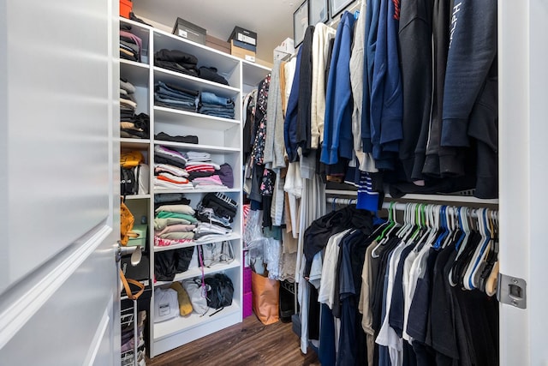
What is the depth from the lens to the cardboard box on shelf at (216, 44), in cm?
180.6
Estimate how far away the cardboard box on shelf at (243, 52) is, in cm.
185.0
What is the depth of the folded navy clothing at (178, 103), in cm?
156.0
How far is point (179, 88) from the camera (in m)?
1.58
